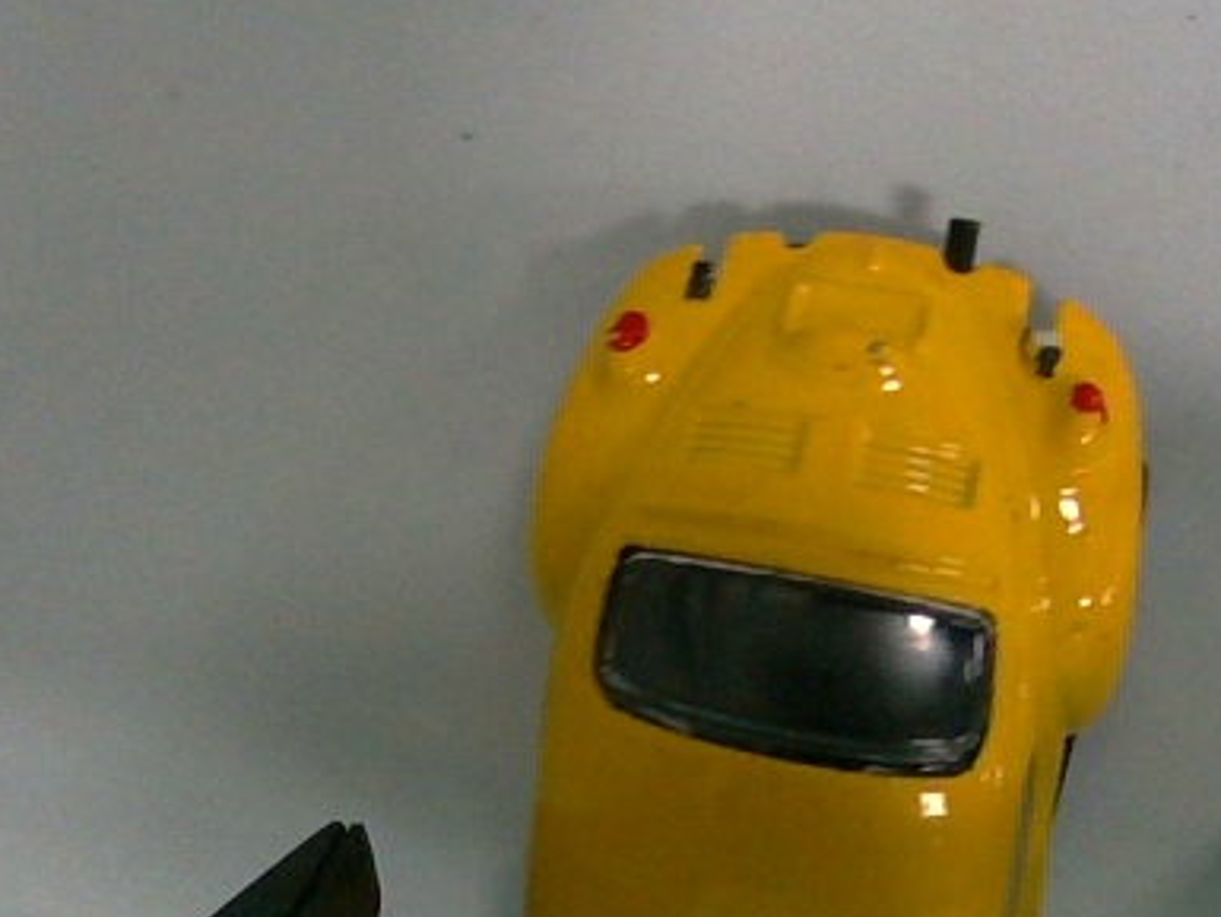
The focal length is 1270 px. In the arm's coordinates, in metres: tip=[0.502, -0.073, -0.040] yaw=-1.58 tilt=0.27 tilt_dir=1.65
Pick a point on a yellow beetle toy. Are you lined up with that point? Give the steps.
Yellow beetle toy: pixel (819, 744)
Where the gripper would land: (861, 834)
Error right in the picture: about -0.001 m
Error up in the picture: about 0.023 m
Picture right, in the arm's axes = (cos(yaw), sin(yaw)) = (cos(-1.58), sin(-1.58)) = (-0.009, -1.000)
Picture up, in the arm's axes = (-sin(yaw), cos(yaw)) = (1.000, -0.009)
Move = error right * picture right + error up * picture up = -0.001 * (-0.009, -1.000) + 0.023 * (1.000, -0.009) = (0.023, 0.001) m
Target = tip + move = (0.502, -0.073) + (0.023, 0.001) = (0.525, -0.072) m
Distance to move = sqrt(0.023^2 + 0.001^2) = 0.023 m
Lined up (within 0.02 m)? 0.023 >= 0.02, so no
